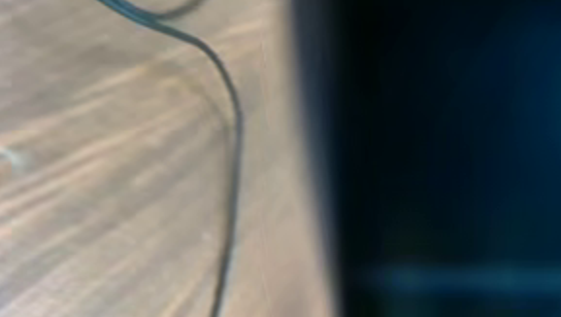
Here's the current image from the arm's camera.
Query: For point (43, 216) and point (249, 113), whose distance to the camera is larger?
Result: point (249, 113)
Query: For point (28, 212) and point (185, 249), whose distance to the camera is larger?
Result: point (185, 249)
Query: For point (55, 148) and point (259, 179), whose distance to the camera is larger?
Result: point (259, 179)
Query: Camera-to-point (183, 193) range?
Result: 47.2 cm
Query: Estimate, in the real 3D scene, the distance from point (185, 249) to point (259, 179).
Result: 10.5 cm
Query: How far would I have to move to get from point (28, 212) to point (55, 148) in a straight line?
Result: 3.7 cm
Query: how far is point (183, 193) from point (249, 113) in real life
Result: 10.1 cm
